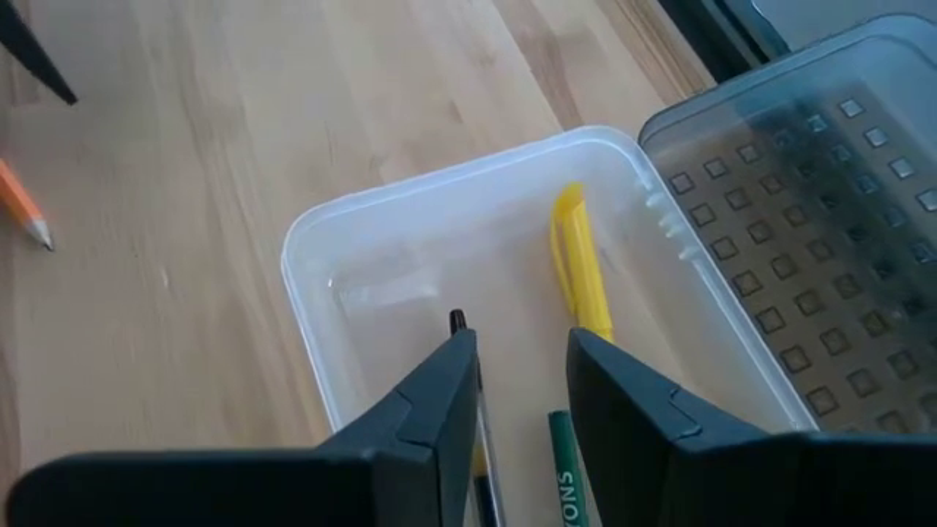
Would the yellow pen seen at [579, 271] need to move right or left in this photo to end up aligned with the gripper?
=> left
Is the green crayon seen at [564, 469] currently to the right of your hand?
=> yes
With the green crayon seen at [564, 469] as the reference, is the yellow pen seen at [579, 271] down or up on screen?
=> up
